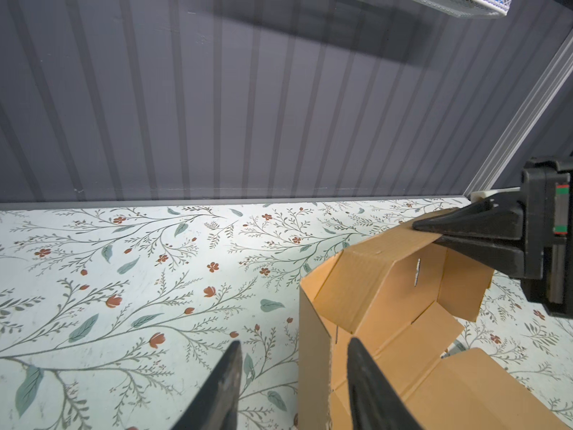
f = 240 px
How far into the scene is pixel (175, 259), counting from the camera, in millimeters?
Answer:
~350 millimeters
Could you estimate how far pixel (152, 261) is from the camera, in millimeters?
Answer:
~341 millimeters
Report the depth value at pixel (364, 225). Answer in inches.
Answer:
~19.5 inches
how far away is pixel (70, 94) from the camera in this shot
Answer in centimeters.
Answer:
~35.2 centimeters
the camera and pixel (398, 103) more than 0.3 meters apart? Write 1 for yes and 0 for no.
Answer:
1
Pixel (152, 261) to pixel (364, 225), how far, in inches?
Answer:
~15.0 inches
